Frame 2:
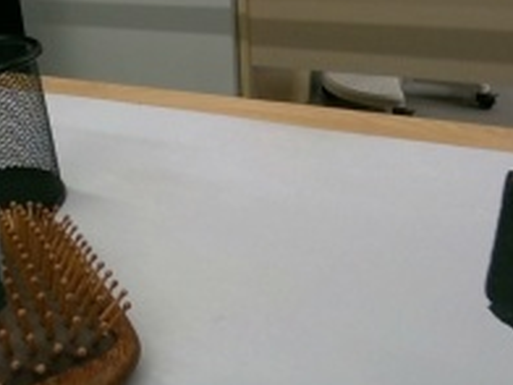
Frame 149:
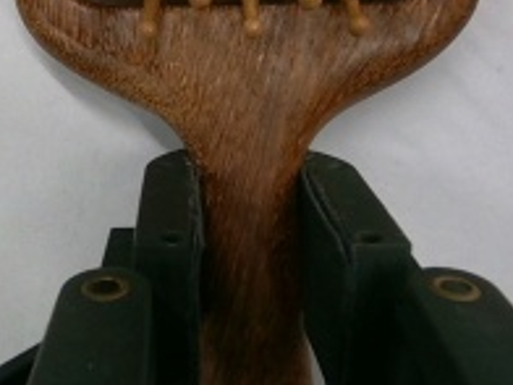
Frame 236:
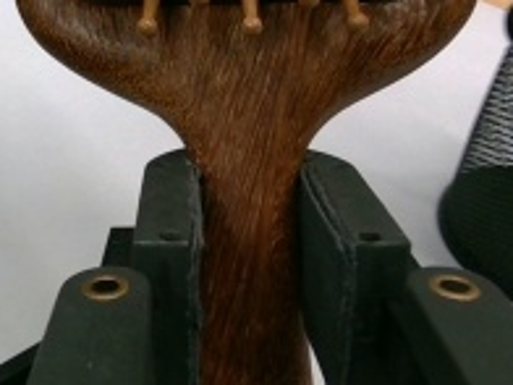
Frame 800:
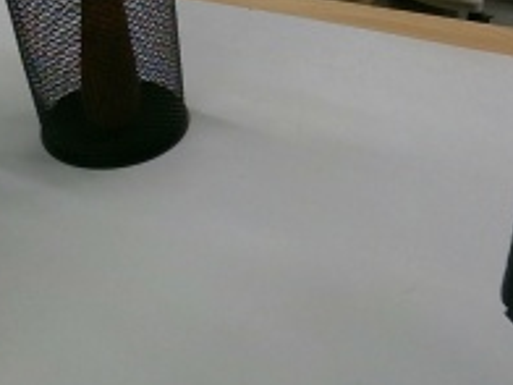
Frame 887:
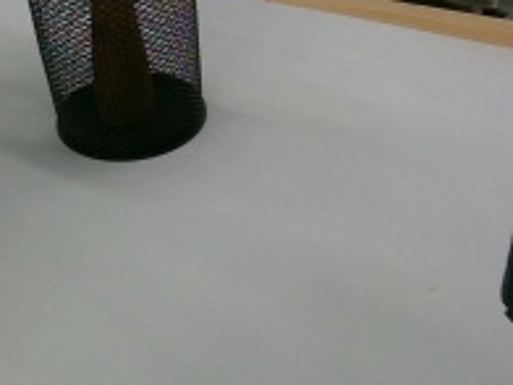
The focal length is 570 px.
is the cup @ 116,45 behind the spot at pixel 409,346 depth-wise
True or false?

true

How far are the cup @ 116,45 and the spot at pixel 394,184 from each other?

~0.5 ft

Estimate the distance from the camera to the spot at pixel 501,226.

~0.8 ft

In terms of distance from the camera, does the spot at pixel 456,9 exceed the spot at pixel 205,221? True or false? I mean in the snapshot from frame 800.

true

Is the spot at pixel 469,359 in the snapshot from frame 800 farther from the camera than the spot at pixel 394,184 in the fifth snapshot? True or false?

false

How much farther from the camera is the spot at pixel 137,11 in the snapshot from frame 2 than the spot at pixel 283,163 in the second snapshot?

5.0 ft

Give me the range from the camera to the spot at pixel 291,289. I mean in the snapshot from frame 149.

~0.3 ft

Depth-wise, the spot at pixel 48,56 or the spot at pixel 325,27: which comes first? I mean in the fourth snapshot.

the spot at pixel 48,56

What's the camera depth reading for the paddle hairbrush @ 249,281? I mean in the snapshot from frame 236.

~0.3 ft

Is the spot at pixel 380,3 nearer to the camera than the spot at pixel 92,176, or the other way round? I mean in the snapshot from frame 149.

the spot at pixel 380,3

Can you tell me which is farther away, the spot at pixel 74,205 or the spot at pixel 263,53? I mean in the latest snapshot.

the spot at pixel 263,53

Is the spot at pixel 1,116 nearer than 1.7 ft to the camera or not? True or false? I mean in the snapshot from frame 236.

true

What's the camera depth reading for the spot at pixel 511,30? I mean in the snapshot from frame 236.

~0.7 ft

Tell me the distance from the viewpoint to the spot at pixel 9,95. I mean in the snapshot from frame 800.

~1.1 ft

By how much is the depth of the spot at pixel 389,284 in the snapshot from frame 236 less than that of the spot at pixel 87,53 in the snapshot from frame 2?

5.5 ft

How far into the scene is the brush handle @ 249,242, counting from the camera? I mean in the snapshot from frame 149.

~0.3 ft

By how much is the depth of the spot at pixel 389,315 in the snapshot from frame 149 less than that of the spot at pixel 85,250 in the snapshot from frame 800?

0.5 ft

